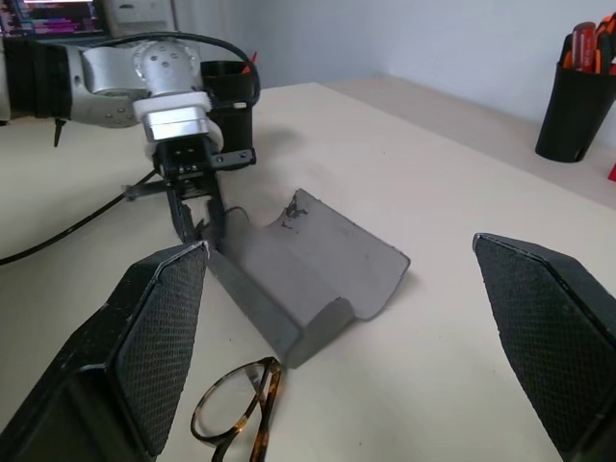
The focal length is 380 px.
Could you estimate how far the spot at x=329, y=391 is from the camera? Tell me briefly. Answer: Around 9.3 inches.
Work out how far the spot at x=183, y=184 is from the camera's viewpoint. Tell me briefly. Answer: Looks like 12.2 inches.
Compute the depth of the spot at x=589, y=40 in camera coordinates. Tell me briefly. Answer: Roughly 17.5 inches.
How far is the spot at x=295, y=252 away from the spot at x=301, y=178? Tell me briefly. Answer: Straight line: 6.1 inches.
Work out whether the spot at x=301, y=178 or the spot at x=295, y=252 is the more distant one. Tell me briefly. Answer: The spot at x=301, y=178 is the farther one.
Find the depth of the spot at x=152, y=64. Tell me briefly. Answer: Estimated at 12.4 inches.
